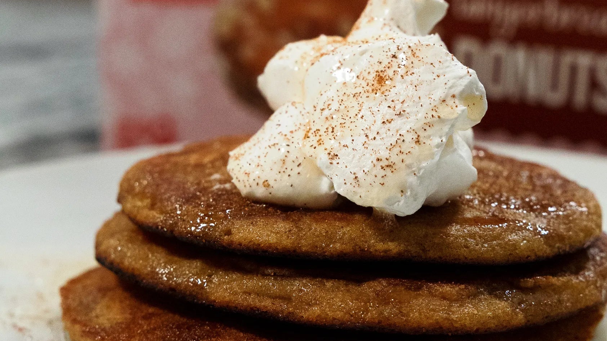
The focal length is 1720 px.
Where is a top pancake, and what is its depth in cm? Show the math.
Position in the image: (351, 229)
Endpoints: (118, 199), (601, 225)
Size in pixels = √((601 - 118)² + (225 - 199)²) = 484 px
Real size ≈ 10.2 cm
Depth = focal length · real size / size in pixels = 1720 · 10.2 / 484 = 36.2 cm
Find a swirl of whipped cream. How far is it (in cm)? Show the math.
Position in the image: (366, 114)
Endpoints: (239, 188), (458, 61)
Size in pixels = √((458 - 239)² + (188 - 61)²) = 253 px
Real size ≈ 5.4 cm
Depth = focal length · real size / size in pixels = 1720 · 5.4 / 253 = 36.7 cm
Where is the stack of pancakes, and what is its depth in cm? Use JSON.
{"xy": [343, 285], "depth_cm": 34.9}
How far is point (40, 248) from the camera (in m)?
0.439
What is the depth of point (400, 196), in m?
0.349
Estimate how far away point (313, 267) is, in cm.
35.5
